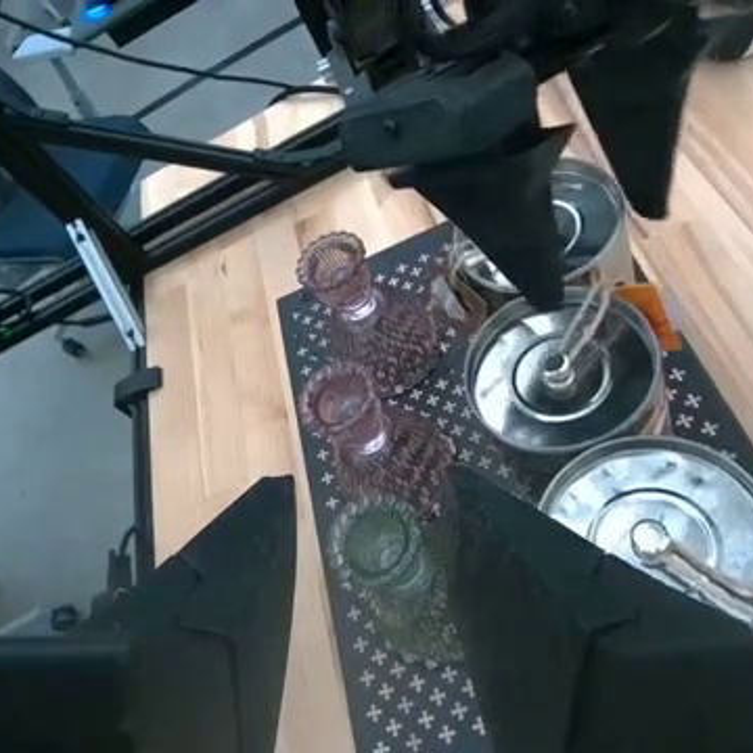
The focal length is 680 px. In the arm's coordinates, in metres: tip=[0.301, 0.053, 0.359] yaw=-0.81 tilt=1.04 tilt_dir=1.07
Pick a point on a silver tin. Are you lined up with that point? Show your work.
Silver tin: pixel (645, 488)
Where the gripper would land, going straight down: (624, 745)
Offset right in the picture ≈ 0.044 m
Offset up in the picture ≈ 0.058 m
Picture right, in the arm's axes = (cos(yaw), sin(yaw)) = (cos(-0.81), sin(-0.81)) = (0.689, -0.724)
Picture up, in the arm's axes = (-sin(yaw), cos(yaw)) = (0.724, 0.689)
Move = offset right · picture right + offset up · picture up = 0.044 · (0.689, -0.724) + 0.058 · (0.724, 0.689) = (0.072, 0.008) m
Target = tip + move = (0.301, 0.053) + (0.072, 0.008) = (0.373, 0.061) m
Distance to move = √(0.072² + 0.008²) = 0.072 m
Lined up (within 0.02 m)? 0.072 ≥ 0.02, so no
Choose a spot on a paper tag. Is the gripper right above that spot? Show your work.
Paper tag: pixel (641, 293)
Where the gripper would land, going straight down: (624, 745)
Offset right in the picture ≈ 0.064 m
Offset up in the picture ≈ 0.142 m
Picture right, in the arm's axes = (cos(yaw), sin(yaw)) = (cos(-0.81), sin(-0.81)) = (0.689, -0.724)
Picture up, in the arm's axes = (-sin(yaw), cos(yaw)) = (0.724, 0.689)
Move = offset right · picture right + offset up · picture up = 0.064 · (0.689, -0.724) + 0.142 · (0.724, 0.689) = (0.147, 0.052) m
Target = tip + move = (0.301, 0.053) + (0.147, 0.052) = (0.448, 0.105) m
Distance to move = √(0.147² + 0.052²) = 0.156 m
Lined up (within 0.02 m)? 0.156 ≥ 0.02, so no
